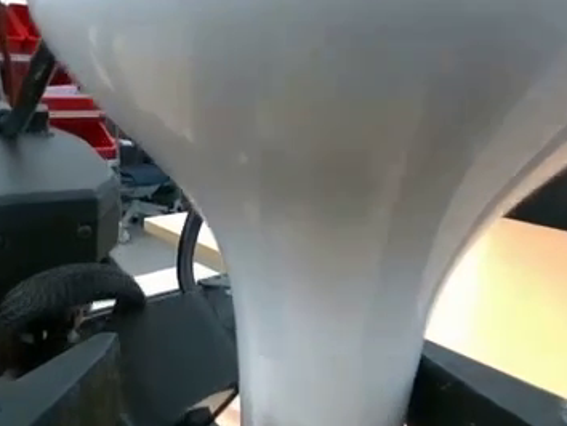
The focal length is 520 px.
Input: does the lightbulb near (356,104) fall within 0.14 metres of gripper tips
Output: yes
